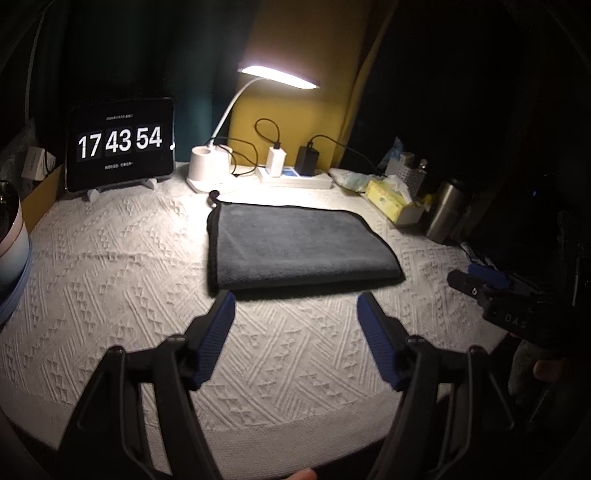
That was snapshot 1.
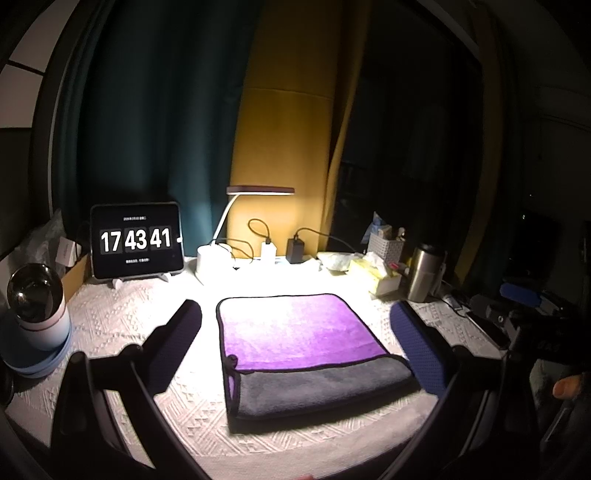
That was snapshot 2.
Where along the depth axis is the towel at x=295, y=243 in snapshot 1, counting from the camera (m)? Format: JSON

{"answer_m": 0.350}

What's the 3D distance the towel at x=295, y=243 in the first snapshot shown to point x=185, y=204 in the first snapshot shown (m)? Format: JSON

{"answer_m": 0.207}

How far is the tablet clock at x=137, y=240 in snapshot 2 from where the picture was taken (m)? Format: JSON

{"answer_m": 0.455}

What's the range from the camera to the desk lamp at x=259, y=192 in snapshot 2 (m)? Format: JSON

{"answer_m": 0.409}

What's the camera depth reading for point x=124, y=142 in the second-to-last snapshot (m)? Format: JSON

{"answer_m": 0.328}

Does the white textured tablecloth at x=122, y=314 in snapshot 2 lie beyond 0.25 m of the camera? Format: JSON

{"answer": true}

